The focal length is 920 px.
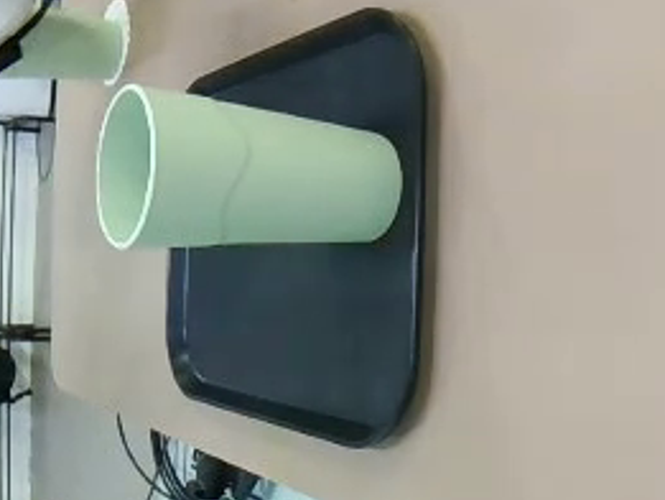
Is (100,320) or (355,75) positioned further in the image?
(100,320)

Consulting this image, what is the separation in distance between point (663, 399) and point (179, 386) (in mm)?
466

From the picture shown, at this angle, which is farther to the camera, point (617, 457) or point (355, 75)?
point (355, 75)

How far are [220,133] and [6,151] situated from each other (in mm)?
4082

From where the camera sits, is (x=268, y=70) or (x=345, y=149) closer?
(x=345, y=149)

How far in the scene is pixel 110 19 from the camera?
3.214ft

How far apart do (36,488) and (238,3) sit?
157.15 inches

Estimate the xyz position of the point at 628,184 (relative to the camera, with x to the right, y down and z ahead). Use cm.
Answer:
(13.2, -3.2, 40.1)

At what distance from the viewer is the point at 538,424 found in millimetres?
436

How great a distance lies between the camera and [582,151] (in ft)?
1.389

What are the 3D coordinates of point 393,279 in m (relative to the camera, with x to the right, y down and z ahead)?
(0.036, 0.017, 0.541)

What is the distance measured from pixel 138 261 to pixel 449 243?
0.456 meters

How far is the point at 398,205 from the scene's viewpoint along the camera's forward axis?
1.767 ft

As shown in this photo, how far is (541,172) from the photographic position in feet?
1.462

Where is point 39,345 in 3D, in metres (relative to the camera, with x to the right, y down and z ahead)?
(-1.401, 0.441, 4.258)

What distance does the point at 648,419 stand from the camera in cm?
38.1

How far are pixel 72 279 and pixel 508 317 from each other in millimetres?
733

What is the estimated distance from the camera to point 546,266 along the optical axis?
44.0cm

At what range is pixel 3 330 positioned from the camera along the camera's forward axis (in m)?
4.178

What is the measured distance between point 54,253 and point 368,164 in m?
0.712

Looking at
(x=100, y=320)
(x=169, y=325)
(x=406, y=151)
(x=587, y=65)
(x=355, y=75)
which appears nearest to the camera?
(x=587, y=65)

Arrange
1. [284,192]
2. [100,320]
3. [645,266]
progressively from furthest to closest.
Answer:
[100,320], [284,192], [645,266]

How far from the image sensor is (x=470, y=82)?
0.492 meters
